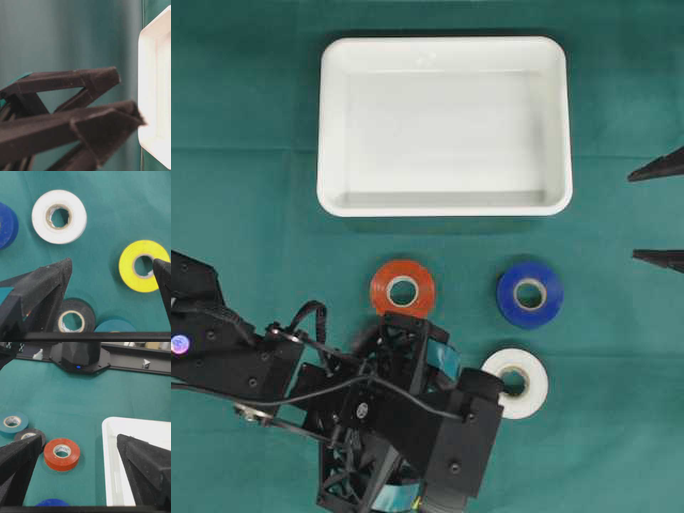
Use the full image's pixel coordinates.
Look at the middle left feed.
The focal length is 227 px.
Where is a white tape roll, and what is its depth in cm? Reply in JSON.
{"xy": [59, 217], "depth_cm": 34.1}
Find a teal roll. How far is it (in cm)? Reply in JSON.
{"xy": [114, 326], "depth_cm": 32.1}
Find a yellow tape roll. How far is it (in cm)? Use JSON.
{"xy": [142, 266], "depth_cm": 34.3}
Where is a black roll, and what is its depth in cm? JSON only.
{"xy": [73, 320], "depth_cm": 33.8}
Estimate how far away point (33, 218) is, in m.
0.32
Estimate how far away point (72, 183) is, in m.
0.34
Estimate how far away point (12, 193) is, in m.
0.34
